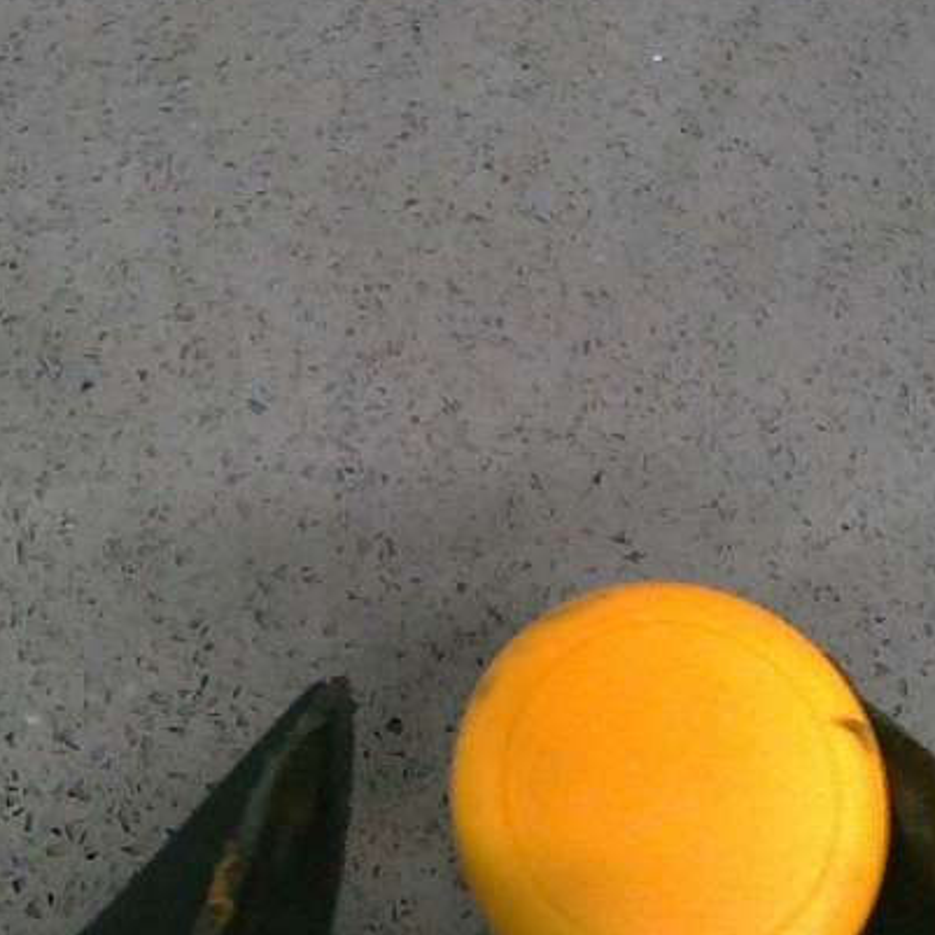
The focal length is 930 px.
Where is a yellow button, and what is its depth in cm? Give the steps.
Location: (670, 803)
Edge pixels: (453, 806), (887, 806)
Size in pixels = 887 - 453 = 434 px
True size: about 3.7 cm
Distance from the camera = focal length * true size / size in pixels = 930 * 3.7 / 434 = 7.9 cm
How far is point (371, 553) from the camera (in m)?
0.177
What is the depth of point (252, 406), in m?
0.185
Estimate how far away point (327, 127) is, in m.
0.220
